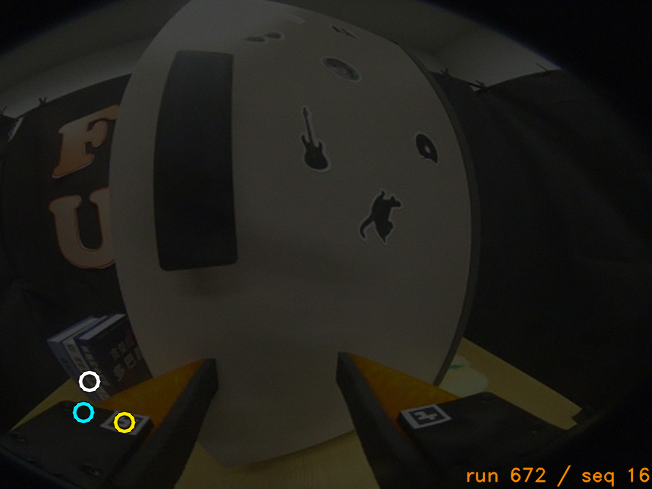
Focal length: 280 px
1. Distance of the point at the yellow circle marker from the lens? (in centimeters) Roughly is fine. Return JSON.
{"result_cm": 5}
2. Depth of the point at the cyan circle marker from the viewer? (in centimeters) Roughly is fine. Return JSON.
{"result_cm": 5}
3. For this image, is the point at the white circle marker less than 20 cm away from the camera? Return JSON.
{"result": false}
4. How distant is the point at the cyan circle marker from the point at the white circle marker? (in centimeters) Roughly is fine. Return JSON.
{"result_cm": 45}
